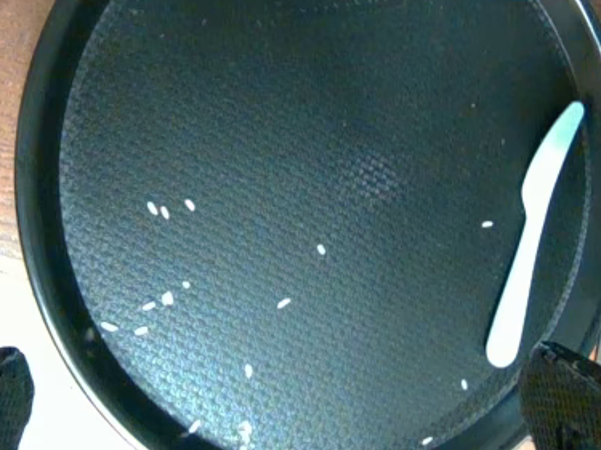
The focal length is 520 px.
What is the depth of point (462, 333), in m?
0.312
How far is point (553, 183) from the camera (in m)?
0.330
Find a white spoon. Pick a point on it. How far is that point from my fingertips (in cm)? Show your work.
Where the fingertips would meet: pixel (272, 372), depth: about 9.5 cm
White spoon: pixel (547, 164), depth: about 32.9 cm
Forward = object depth - fingertip depth = 32.9 - 9.5 = 23.4 cm
Right of the fingertips: about 17.2 cm
Down from the fingertips: about -4.9 cm
Total distance = sqrt(forward^2 + right^2 + down^2) = sqrt(23.4^2 + 17.2^2 + (-4.9)^2) = 29.5 cm
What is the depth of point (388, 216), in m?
0.295
